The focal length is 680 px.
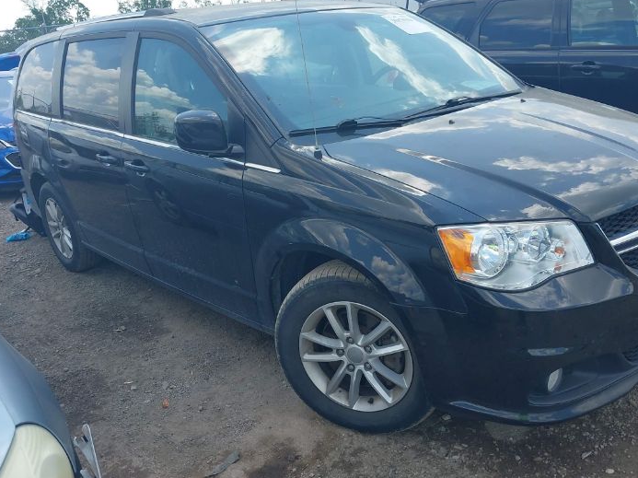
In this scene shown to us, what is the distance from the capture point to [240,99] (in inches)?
126

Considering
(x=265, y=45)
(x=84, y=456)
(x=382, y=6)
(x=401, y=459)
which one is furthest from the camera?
(x=382, y=6)

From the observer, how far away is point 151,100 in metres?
3.81

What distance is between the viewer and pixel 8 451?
185 cm

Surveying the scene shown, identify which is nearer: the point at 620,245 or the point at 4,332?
the point at 620,245

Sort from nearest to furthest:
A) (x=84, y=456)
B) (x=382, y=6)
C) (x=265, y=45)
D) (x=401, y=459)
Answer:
(x=84, y=456), (x=401, y=459), (x=265, y=45), (x=382, y=6)

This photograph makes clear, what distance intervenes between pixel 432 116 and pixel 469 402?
1.44 meters

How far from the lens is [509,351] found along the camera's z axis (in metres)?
2.44

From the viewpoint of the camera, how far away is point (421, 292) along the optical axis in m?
2.54

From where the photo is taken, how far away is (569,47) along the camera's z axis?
241 inches

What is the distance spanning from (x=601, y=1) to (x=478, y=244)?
14.8 ft

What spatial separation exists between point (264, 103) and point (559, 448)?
2.00m

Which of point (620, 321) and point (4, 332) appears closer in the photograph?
point (620, 321)

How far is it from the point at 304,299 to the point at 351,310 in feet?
0.77

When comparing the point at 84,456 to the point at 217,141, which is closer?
the point at 84,456

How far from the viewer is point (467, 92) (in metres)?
3.69

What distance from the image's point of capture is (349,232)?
274 centimetres

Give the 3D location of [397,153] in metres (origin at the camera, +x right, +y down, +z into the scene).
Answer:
(0.33, -0.37, 2.88)

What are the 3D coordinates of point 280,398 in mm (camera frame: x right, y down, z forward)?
(-195, 806, 3452)

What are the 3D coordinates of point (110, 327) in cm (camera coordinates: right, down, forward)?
(-139, 59, 457)

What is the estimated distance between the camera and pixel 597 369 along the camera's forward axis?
102 inches

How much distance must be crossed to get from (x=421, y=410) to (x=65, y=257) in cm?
376

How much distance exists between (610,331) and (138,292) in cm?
354
